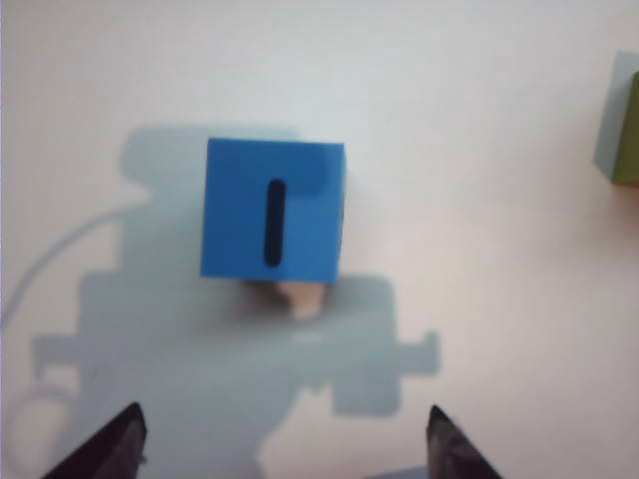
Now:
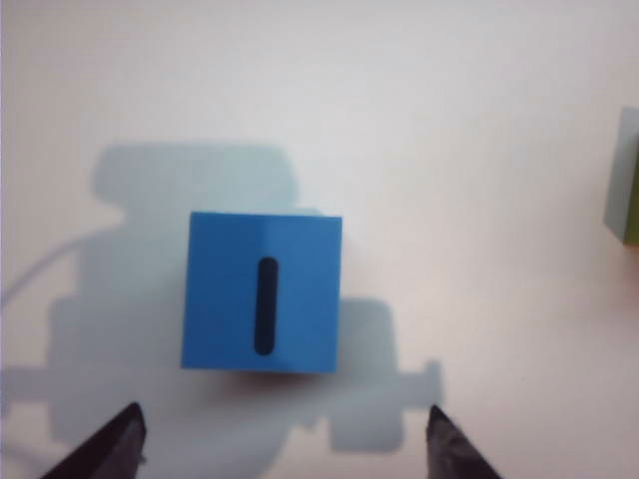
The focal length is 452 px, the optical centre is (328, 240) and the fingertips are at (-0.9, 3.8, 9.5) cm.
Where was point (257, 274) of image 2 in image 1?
[267, 194]
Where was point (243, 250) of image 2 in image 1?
[254, 173]
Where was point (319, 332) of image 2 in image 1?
[321, 246]
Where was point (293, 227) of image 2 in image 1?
[299, 151]
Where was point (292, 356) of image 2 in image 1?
[297, 267]
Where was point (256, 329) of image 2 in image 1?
[265, 243]
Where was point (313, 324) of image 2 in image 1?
[316, 239]
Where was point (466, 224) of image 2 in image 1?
[465, 163]
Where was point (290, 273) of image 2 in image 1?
[296, 194]
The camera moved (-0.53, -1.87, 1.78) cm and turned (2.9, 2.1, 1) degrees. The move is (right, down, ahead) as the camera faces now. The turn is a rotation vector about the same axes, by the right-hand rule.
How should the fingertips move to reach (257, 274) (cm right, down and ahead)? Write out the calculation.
In image 1: (267, 194)
Lens distortion: small
Corrected for the turn = (267, 194) rotated by (-2.9, -2.1, -1) degrees = (250, 218)
Disparity in y = 218 - 274 = -56 px
Pixels from centre = 218 - 240 = -22 px
Depth = (focal length × move down - pixels from centre × move ahead) / disparity = (452 × (-1.87) - (-22) × 1.78) / (-56) = (-845.24 - (-39.16)) / (-56) = -806.08 / (-56) = 14.4 cm
Right of the camera = (x - centre x) × depth / focal length = (257 - 328) × 14.4 / 452 = -2.3 cm
Down from the camera = (y - centre y) × depth / focal length = (274 - 240) × 14.4 / 452 = 1.1 cm
From the fingertips = (right, down, depth) - fingertips = (-2.3, 1.1, 14.4) - (-0.9, 3.8, 9.5) = (-1.4, -2.7, 4.9) cm
If I closed now, would that point be between the fingertips? no
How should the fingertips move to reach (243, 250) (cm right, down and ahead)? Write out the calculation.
In image 1: (254, 173)
Lens distortion: small
Corrected for the turn = (254, 173) rotated by (-2.9, -2.1, -1) degrees = (236, 197)
Disparity in y = 197 - 250 = -53 px
Pixels from centre = 197 - 240 = -43 px
Depth = (focal length × move down - pixels from centre × move ahead) / disparity = (452 × (-1.87) - (-43) × 1.78) / (-53) = (-845.24 - (-76.54)) / (-53) = -768.7 / (-53) = 14.5 cm
Right of the camera = (x - centre x) × depth / focal length = (243 - 328) × 14.5 / 452 = -2.7 cm
Down from the camera = (y - centre y) × depth / focal length = (250 - 240) × 14.5 / 452 = 0.3 cm
From the fingertips = (right, down, depth) - fingertips = (-2.7, 0.3, 14.5) - (-0.9, 3.8, 9.5) = (-1.8, -3.5, 5.0) cm
If I closed now, would that point be between the fingertips? no
